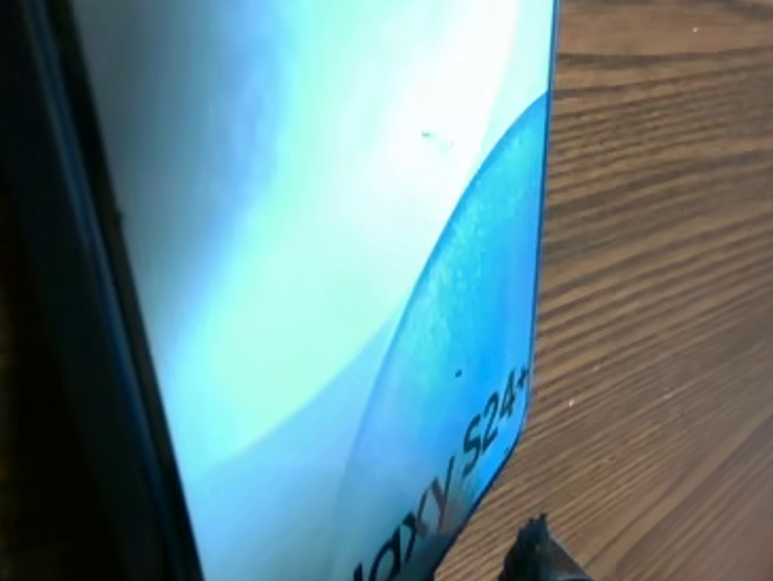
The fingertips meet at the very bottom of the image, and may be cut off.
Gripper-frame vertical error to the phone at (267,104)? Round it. up by 6 centimetres
